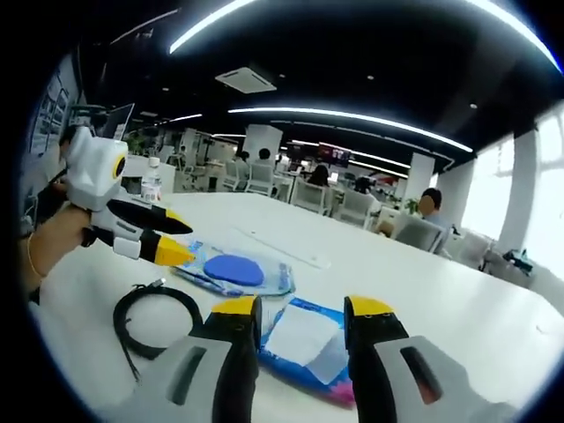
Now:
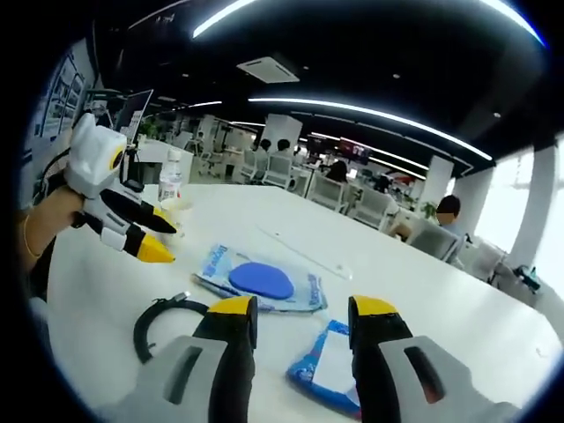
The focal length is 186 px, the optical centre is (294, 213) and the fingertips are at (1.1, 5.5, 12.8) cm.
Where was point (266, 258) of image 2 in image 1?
[239, 251]
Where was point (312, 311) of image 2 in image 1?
[281, 295]
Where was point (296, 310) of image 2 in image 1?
[266, 294]
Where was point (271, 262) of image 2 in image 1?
[244, 254]
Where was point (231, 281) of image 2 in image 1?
[205, 271]
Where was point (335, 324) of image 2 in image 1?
[297, 301]
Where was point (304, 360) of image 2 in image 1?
[266, 336]
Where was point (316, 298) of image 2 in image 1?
[285, 284]
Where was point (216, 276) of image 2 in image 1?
[191, 266]
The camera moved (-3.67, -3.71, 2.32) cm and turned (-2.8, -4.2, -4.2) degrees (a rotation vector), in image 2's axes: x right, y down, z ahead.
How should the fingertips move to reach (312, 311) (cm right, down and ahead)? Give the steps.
Match in image 1: (281, 295)
Lens distortion: too large to triangulate
Depth ≈ 27.1 cm
Right of the camera ≈ 2.9 cm
Down from the camera ≈ 15.9 cm
Offset = (right, down, depth) - fingertips = (2.9, 15.9, 27.1) - (1.1, 5.5, 12.8) = (1.8, 10.4, 14.3) cm
Between the fingers? no
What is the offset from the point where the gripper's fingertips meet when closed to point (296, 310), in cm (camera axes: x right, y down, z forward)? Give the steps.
Match in image 1: (266, 294)
Lens distortion: too large to triangulate
Depth ≈ 26.3 cm
Right of the camera ≈ 0.3 cm
Down from the camera ≈ 15.2 cm
Offset = (right, down, depth) - fingertips = (0.3, 15.2, 26.3) - (1.1, 5.5, 12.8) = (-0.8, 9.7, 13.5) cm
Between the fingers? no
